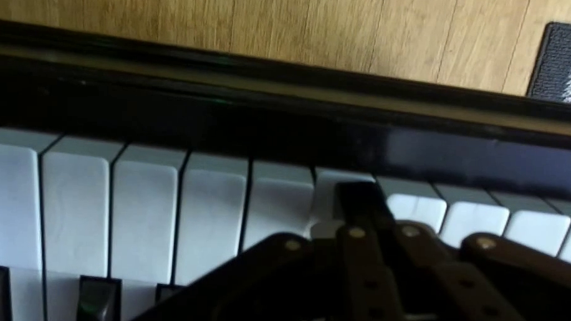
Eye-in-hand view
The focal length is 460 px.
the spot at pixel [407, 178] depth: 0.169m
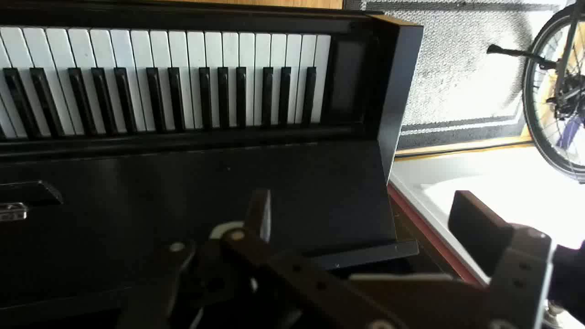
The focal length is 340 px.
the spot at pixel [556, 133] depth: 1.657m
